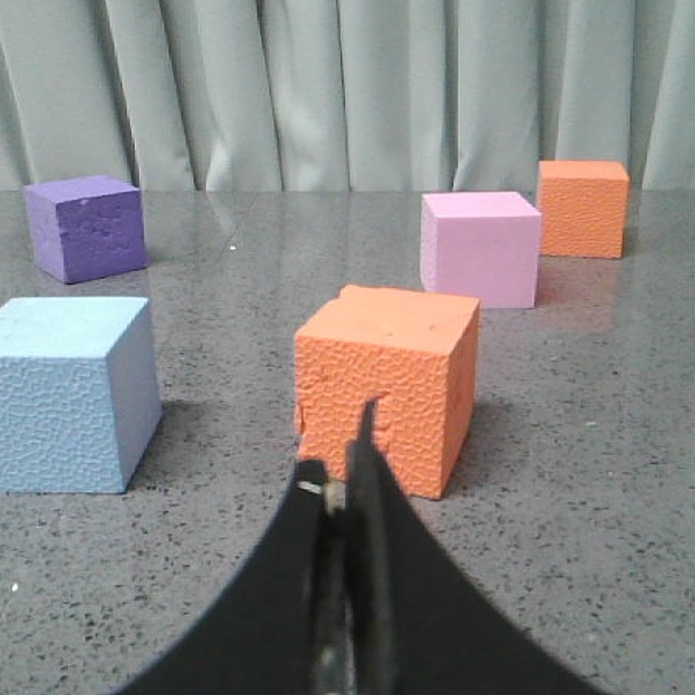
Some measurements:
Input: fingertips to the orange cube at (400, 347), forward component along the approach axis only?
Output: ~15.2 cm
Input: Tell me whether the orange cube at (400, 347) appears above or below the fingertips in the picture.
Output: above
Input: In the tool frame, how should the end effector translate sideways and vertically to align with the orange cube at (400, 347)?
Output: right by 2.2 cm, down by 3.9 cm
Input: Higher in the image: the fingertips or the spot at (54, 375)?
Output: the spot at (54, 375)
